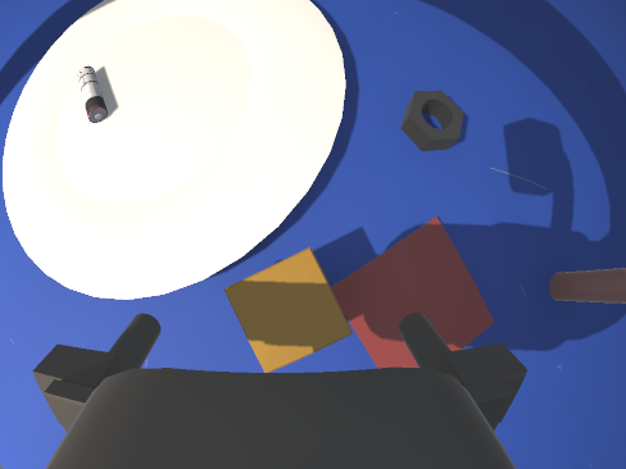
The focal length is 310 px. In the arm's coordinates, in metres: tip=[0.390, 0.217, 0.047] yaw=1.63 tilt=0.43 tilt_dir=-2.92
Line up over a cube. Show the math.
Cube: at (287, 310)
Going straight down, the gripper lands at: (283, 321)
Gap right in the picture ≈ 0.002 m
Gap up in the picture ≈ 0.004 m
Picture right, in the arm's axes = (cos(yaw), sin(yaw)) = (cos(1.63), sin(1.63)) = (-0.059, 0.998)
Picture up, in the arm's axes = (-sin(yaw), cos(yaw)) = (-0.998, -0.059)
Move = gap right × picture right + gap up × picture up = 0.002 × (-0.059, 0.998) + 0.004 × (-0.998, -0.059) = (-0.004, 0.002) m
Target = tip + move = (0.390, 0.217) + (-0.004, 0.002) = (0.386, 0.219) m
Length of the move = √((-0.004)² + 0.002²) = 0.004 m
Lined up to begin with (within 0.02 m)? 0.004 < 0.02, so yes
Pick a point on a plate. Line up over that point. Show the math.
Plate: at (173, 131)
Going straight down, the gripper lands at: (283, 321)
Gap right in the picture ≈ -0.068 m
Gap up in the picture ≈ 0.105 m
Picture right, in the arm's axes = (cos(yaw), sin(yaw)) = (cos(1.63), sin(1.63)) = (-0.059, 0.998)
Picture up, in the arm's axes = (-sin(yaw), cos(yaw)) = (-0.998, -0.059)
Move = gap right × picture right + gap up × picture up = -0.068 × (-0.059, 0.998) + 0.105 × (-0.998, -0.059) = (-0.101, -0.074) m
Target = tip + move = (0.390, 0.217) + (-0.101, -0.074) = (0.289, 0.143) m
Length of the move = √((-0.101)² + (-0.074)²) = 0.125 m
Lined up to begin with (within 0.02 m)? 0.125 ≥ 0.02, so no
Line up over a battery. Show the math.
Battery: at (91, 95)
Going straight down, the gripper lands at: (283, 321)
Gap right in the picture ≈ -0.130 m
Gap up in the picture ≈ 0.137 m
Picture right, in the arm's axes = (cos(yaw), sin(yaw)) = (cos(1.63), sin(1.63)) = (-0.059, 0.998)
Picture up, in the arm's axes = (-sin(yaw), cos(yaw)) = (-0.998, -0.059)
Move = gap right × picture right + gap up × picture up = -0.130 × (-0.059, 0.998) + 0.137 × (-0.998, -0.059) = (-0.129, -0.138) m
Target = tip + move = (0.390, 0.217) + (-0.129, -0.138) = (0.261, 0.079) m
Length of the move = √((-0.129)² + (-0.138)²) = 0.189 m
Lined up to begin with (within 0.02 m)? 0.189 ≥ 0.02, so no
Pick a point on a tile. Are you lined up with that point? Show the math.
Tile: at (413, 287)
Going straight down, the gripper lands at: (283, 321)
Gap right in the picture ≈ 0.068 m
Gap up in the picture ≈ 0.011 m
Picture right, in the arm's axes = (cos(yaw), sin(yaw)) = (cos(1.63), sin(1.63)) = (-0.059, 0.998)
Picture up, in the arm's axes = (-sin(yaw), cos(yaw)) = (-0.998, -0.059)
Move = gap right × picture right + gap up × picture up = 0.068 × (-0.059, 0.998) + 0.011 × (-0.998, -0.059) = (-0.015, 0.067) m
Target = tip + move = (0.390, 0.217) + (-0.015, 0.067) = (0.375, 0.284) m
Length of the move = √((-0.015)² + 0.067²) = 0.069 m
Lined up (within 0.02 m)? 0.069 ≥ 0.02, so no
